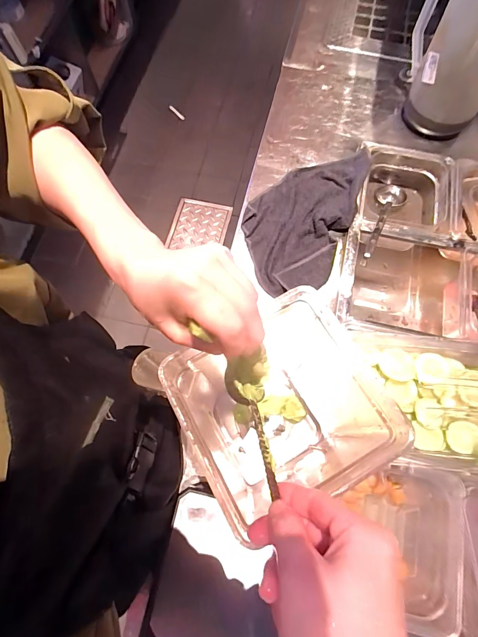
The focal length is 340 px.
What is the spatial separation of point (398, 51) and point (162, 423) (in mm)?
848

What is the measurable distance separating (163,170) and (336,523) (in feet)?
6.08

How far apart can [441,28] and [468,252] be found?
329mm

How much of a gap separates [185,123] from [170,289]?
1808 mm

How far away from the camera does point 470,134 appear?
656mm

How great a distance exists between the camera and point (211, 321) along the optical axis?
0.20 m

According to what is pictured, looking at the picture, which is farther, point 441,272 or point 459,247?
point 441,272

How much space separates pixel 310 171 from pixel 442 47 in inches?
9.81

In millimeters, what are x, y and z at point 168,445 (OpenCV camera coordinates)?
(-82, 148, 391)

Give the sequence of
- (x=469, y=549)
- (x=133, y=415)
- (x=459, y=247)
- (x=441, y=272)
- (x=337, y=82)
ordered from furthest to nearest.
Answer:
1. (x=441, y=272)
2. (x=337, y=82)
3. (x=459, y=247)
4. (x=469, y=549)
5. (x=133, y=415)

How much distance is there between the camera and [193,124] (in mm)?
1710

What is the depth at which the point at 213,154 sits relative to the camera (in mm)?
1696

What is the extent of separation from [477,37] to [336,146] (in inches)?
8.97

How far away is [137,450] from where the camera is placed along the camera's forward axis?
1.067 ft

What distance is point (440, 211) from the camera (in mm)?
566

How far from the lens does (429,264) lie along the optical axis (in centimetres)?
75.9

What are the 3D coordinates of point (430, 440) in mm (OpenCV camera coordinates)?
(257, 163, 449)

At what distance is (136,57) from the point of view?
154.6 centimetres

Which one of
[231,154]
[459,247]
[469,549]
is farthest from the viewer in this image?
[231,154]

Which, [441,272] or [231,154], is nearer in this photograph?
[441,272]

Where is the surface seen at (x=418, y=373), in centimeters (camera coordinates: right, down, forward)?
(25.4, 7.7, 47.4)

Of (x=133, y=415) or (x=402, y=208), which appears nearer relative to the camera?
(x=133, y=415)

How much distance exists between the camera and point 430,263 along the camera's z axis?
29.87 inches
